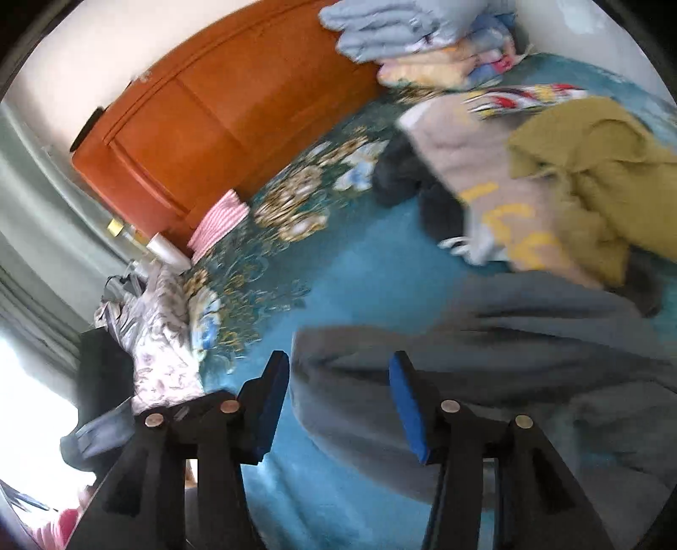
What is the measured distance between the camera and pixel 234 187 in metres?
0.730

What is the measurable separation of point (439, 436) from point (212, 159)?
83.0cm

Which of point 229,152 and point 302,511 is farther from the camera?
point 229,152

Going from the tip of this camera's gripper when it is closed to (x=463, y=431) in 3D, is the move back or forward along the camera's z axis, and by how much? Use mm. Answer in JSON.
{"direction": "back", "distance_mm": 64}

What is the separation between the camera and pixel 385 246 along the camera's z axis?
37.8 cm

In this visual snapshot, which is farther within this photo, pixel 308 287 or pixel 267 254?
pixel 267 254

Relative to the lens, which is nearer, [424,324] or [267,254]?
[424,324]

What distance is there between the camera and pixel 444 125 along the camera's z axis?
0.266m

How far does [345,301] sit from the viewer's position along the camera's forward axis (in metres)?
0.357

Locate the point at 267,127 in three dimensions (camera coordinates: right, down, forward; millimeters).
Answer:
(-216, -508, 679)

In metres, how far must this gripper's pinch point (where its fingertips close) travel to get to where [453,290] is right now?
0.210

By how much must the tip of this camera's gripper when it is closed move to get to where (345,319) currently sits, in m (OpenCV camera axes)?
(0.011, 0.001, 0.211)

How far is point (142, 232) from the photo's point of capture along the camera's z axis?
63.8 centimetres

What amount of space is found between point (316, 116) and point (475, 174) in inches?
26.73

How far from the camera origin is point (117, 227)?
25.75 inches

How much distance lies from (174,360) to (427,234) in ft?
1.957

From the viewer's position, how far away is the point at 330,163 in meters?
0.619

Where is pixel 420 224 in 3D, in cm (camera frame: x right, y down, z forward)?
(11.8, -9.3, 34.9)

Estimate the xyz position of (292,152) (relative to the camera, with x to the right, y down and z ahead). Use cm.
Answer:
(-14.7, -45.4, 76.2)

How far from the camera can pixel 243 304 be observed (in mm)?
472

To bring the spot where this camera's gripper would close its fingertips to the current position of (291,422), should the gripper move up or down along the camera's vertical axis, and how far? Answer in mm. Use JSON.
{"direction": "down", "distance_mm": 128}

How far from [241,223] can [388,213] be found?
0.446m

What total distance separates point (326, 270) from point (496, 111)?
336 mm

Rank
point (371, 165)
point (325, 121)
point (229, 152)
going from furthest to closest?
point (325, 121) > point (229, 152) > point (371, 165)

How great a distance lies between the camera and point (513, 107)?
0.604 ft

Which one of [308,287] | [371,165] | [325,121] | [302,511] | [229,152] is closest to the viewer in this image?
[302,511]

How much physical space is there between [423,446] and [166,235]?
0.866 metres
